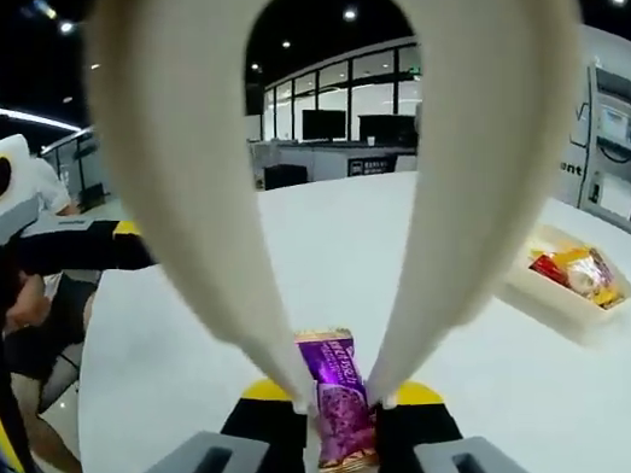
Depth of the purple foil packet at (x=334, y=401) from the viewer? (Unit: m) Around 0.093 m.
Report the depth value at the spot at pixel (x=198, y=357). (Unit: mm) Around 140 mm.
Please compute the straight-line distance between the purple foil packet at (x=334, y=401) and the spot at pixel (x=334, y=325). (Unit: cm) Around 7.4 cm.
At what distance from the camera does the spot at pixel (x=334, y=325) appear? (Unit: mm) Around 167 mm.
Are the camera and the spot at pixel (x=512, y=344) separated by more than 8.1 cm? Yes.
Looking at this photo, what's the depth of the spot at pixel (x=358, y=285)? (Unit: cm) Around 21.0 cm.
